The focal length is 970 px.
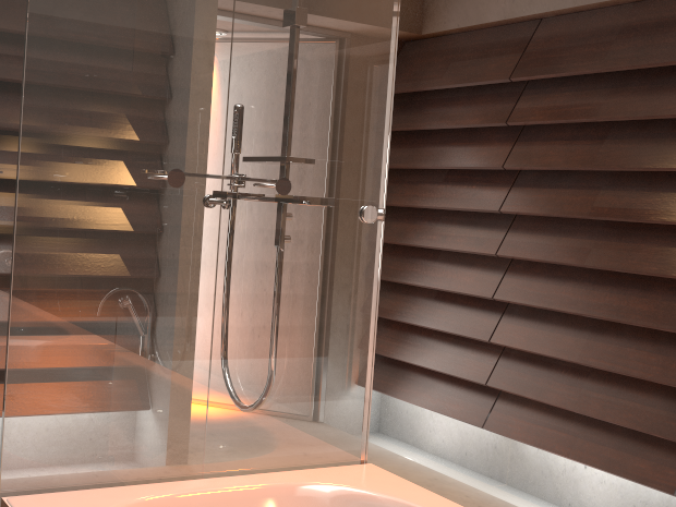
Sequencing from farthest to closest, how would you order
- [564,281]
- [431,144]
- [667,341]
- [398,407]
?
[398,407]
[431,144]
[564,281]
[667,341]

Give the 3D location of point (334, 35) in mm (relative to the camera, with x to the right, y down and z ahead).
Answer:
(-9, -509, 2252)

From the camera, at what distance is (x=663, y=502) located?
146 inches

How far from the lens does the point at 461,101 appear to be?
4.56 metres

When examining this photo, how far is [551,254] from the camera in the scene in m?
3.99

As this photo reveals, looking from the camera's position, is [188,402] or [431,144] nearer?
[188,402]

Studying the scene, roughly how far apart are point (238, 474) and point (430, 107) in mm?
2889

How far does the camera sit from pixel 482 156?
4.37 metres

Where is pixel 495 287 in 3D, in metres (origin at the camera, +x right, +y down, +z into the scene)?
(0.68, 0.15, 4.28)

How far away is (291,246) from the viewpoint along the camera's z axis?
2.24m

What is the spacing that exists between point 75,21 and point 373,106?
75cm

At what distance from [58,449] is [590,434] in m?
2.46

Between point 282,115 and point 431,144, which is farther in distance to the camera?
point 431,144

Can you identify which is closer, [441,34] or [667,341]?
[667,341]

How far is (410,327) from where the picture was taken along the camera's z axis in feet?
15.9

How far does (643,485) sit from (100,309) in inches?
93.2

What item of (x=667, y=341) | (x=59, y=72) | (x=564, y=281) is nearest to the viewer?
(x=59, y=72)

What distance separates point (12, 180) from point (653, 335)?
2.35m

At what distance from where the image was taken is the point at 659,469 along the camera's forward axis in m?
3.56

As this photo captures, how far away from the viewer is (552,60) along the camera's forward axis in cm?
405

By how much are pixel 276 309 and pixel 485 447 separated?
2.55 m

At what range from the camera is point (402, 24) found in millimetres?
4776

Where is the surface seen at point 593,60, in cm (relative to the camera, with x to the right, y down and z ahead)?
(100, -76, 385)
